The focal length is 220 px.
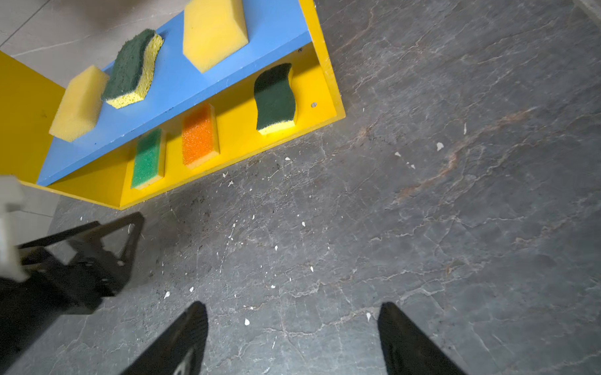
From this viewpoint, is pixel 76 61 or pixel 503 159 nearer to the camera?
pixel 503 159

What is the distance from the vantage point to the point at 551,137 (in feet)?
0.800

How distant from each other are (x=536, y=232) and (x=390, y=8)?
1.221 feet

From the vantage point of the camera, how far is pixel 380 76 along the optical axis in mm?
347

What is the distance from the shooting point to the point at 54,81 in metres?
0.596

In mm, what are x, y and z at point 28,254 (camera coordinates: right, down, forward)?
(-262, 60, 206)

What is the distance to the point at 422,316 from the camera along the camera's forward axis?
0.234 m

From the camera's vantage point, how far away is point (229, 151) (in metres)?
0.400

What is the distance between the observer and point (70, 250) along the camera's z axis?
0.200 metres

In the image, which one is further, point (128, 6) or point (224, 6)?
point (128, 6)

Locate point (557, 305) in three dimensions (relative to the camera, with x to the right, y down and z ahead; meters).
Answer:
(0.223, 0.095, 0.204)

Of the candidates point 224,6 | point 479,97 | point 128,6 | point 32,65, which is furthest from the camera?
point 32,65

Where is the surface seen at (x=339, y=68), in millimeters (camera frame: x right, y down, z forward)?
(65, -191, 382)

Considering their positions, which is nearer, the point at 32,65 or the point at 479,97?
the point at 479,97

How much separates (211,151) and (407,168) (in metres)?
0.315

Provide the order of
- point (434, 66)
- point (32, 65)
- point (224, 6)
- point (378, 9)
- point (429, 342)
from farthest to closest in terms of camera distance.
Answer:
point (32, 65) → point (378, 9) → point (434, 66) → point (224, 6) → point (429, 342)

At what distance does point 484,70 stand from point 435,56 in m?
0.063

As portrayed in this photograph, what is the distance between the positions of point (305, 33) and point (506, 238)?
0.913 feet

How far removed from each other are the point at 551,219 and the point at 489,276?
7.6cm

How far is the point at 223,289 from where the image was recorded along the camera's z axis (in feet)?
1.070

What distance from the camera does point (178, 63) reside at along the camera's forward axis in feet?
0.989

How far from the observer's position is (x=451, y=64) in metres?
0.310

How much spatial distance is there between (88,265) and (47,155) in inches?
12.56
